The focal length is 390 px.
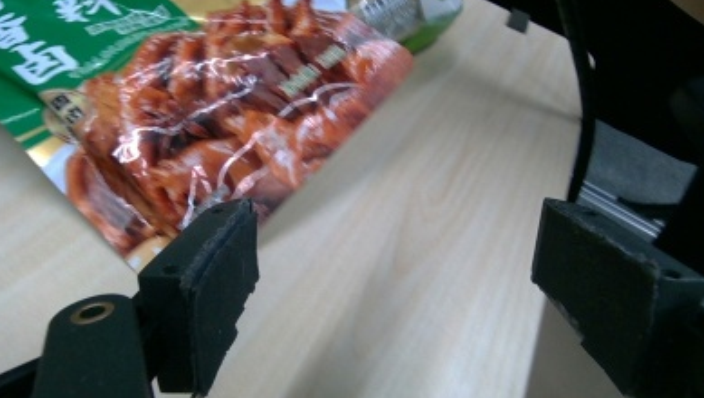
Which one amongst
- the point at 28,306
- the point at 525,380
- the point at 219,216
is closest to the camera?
the point at 219,216

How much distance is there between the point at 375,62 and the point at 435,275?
0.114 meters

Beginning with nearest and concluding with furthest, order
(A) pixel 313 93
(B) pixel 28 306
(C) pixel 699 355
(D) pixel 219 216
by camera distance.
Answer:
(C) pixel 699 355 → (D) pixel 219 216 → (B) pixel 28 306 → (A) pixel 313 93

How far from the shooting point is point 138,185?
169 millimetres

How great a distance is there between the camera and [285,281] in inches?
6.67

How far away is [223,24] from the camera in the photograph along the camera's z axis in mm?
205

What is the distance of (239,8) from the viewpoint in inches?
8.37

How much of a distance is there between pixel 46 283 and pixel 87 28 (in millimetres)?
128

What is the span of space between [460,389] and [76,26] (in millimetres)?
247

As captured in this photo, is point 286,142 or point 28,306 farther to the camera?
point 286,142

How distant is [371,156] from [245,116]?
0.076 meters

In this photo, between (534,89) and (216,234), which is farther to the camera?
(534,89)

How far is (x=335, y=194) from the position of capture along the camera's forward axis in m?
0.204

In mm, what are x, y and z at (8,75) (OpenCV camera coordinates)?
(-155, -56, 180)

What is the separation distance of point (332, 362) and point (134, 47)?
175 mm

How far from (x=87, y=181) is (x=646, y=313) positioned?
0.645 ft

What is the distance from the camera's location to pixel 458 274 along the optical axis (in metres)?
0.190

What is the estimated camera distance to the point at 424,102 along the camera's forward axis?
27.1 centimetres

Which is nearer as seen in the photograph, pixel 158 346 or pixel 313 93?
pixel 158 346

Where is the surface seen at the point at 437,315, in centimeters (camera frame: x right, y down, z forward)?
(3.8, 5.2, 17.5)

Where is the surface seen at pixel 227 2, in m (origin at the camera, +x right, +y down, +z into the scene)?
(-0.068, -0.107, 0.214)

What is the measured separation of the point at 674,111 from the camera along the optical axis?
10.93 inches

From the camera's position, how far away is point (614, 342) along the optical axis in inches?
2.83
